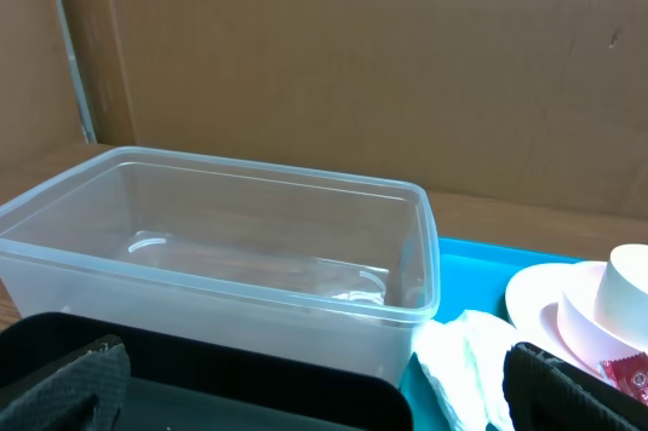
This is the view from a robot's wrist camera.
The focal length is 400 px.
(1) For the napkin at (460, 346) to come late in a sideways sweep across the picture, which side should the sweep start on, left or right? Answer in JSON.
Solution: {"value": "left"}
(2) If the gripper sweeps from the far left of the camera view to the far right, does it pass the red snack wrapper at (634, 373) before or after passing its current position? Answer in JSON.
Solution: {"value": "after"}
